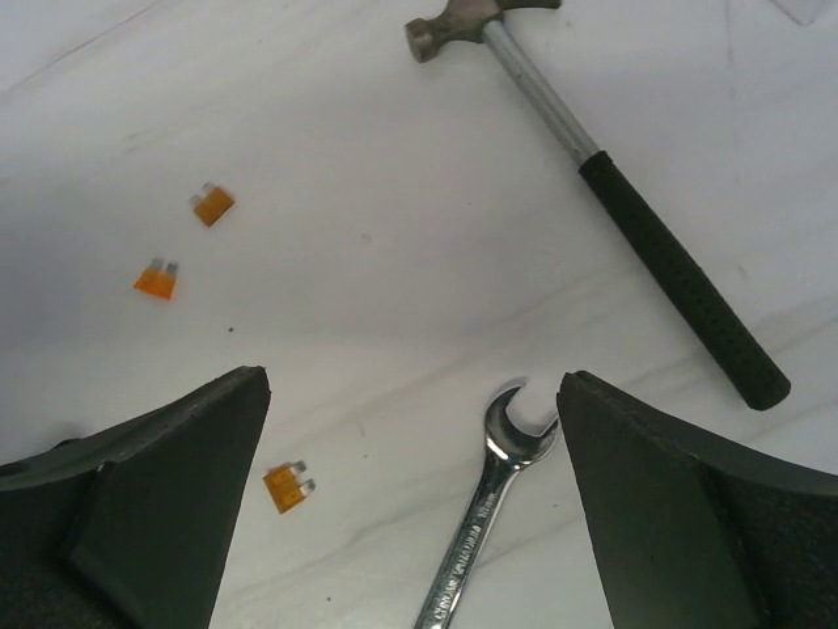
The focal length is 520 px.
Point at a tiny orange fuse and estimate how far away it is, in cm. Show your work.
Pixel: (155, 282)
Endpoints: (152, 294), (162, 259)
Apparent size = √((162 − 152)² + (294 − 259)²) = 36 px
True size ≈ 1.9 cm
Distance = focal length × true size ÷ apparent size = 520 × 1.9 ÷ 36 = 27.4 cm
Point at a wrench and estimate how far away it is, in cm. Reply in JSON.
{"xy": [513, 451], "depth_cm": 23.2}
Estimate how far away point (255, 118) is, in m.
0.272
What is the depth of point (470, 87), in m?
0.265
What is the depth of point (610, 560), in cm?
11.2
